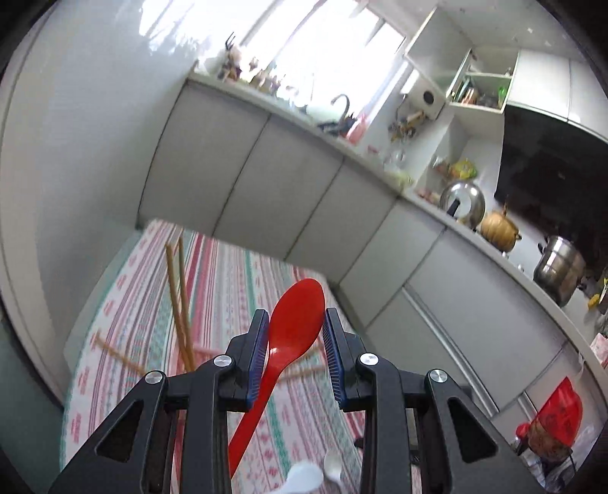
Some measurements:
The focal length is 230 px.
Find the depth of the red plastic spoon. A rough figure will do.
5 in
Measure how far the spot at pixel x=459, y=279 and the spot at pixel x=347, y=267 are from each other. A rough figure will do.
29 in
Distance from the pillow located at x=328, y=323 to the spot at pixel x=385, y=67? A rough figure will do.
pillow not visible
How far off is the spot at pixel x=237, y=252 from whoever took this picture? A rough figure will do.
27 in
